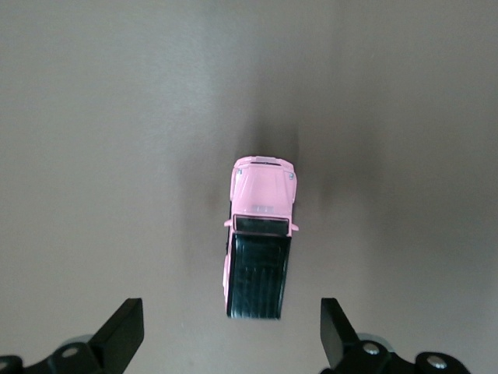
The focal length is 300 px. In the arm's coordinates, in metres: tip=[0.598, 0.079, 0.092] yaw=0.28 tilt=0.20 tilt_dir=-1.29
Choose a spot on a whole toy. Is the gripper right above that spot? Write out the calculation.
Whole toy: at (259, 238)
Where the gripper would land: (237, 254)
Gap right in the image ≈ 0.017 m
Gap up in the image ≈ 0.012 m
Image right, in the arm's axes = (cos(yaw), sin(yaw)) = (cos(0.28), sin(0.28)) = (0.961, 0.276)
Image up, in the arm's axes = (-sin(yaw), cos(yaw)) = (-0.276, 0.961)
Move = gap right × image right + gap up × image up = 0.017 × (0.961, 0.276) + 0.012 × (-0.276, 0.961) = (0.013, 0.016) m
New position = tip + move = (0.598, 0.079) + (0.013, 0.016) = (0.611, 0.095) m
Length of the move = √(0.013² + 0.016²) = 0.021 m
Lined up (within 0.02 m)? 0.021 ≥ 0.02, so no
